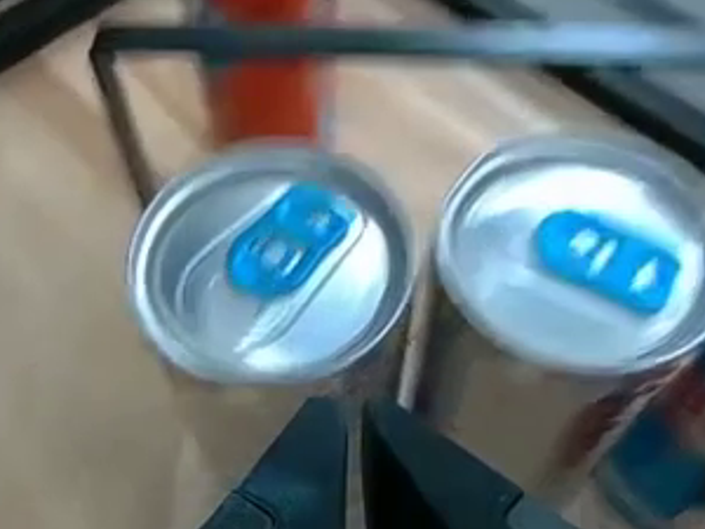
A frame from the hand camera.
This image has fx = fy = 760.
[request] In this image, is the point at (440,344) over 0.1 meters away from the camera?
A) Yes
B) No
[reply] A)
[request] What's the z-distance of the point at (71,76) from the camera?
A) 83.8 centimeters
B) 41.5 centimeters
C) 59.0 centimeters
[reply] B)
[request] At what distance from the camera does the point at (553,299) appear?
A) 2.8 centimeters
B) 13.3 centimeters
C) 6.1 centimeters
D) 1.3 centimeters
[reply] B)
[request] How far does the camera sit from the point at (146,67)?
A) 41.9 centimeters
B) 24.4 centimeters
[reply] A)
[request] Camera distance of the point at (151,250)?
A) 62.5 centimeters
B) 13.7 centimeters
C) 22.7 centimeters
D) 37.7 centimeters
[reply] B)
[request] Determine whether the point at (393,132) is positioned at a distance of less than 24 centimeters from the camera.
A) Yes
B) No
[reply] B)
